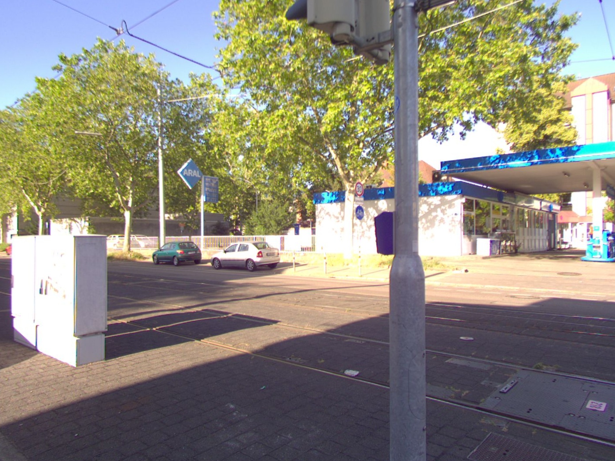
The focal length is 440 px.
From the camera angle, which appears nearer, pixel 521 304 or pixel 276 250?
pixel 521 304

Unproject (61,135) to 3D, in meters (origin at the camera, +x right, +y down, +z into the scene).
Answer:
(-15.31, -5.73, 26.64)

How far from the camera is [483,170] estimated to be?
874 inches

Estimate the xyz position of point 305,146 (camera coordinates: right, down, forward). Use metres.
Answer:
(-0.14, -4.97, 26.50)

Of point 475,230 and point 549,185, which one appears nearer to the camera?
point 475,230

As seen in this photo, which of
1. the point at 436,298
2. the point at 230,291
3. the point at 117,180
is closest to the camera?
the point at 436,298

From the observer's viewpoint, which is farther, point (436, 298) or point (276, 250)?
point (276, 250)

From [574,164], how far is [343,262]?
462 inches

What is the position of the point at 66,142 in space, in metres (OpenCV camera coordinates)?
(-18.11, -6.43, 32.17)

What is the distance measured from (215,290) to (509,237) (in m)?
20.8

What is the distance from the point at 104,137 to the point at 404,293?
26.1m

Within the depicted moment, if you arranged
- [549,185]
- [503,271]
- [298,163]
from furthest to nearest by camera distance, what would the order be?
[549,185] > [298,163] > [503,271]

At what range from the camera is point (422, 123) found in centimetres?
191

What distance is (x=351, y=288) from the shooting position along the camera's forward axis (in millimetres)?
12648

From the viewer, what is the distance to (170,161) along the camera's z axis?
115 feet

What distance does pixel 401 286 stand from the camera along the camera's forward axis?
1396 cm

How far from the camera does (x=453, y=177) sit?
81.1ft

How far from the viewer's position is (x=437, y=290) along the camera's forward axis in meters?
12.7

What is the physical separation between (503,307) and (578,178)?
21.8m

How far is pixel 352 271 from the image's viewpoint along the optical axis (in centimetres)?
1944

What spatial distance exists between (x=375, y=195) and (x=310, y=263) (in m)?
5.77

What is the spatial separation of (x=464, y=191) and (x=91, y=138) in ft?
76.4

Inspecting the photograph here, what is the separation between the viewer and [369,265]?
20.2 m
